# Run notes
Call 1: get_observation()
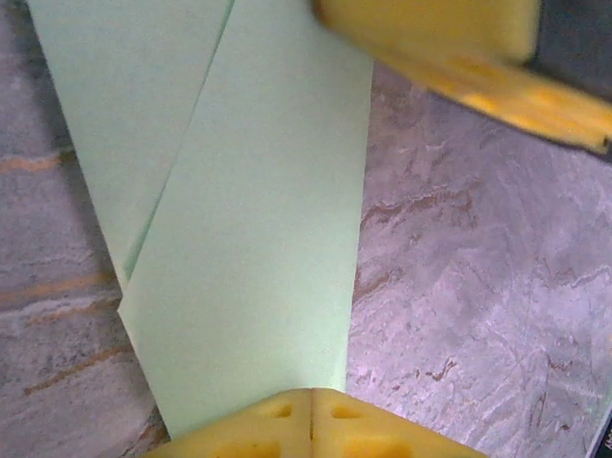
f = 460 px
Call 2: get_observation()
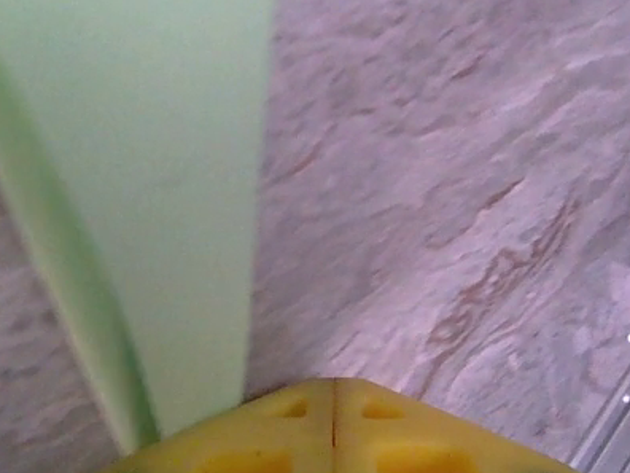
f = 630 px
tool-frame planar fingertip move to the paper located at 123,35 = 0.02m left, 0.06m up
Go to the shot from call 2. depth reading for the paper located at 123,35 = 0.06m
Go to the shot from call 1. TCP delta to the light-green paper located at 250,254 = 0.01m left, 0.03m up, 0.00m forward
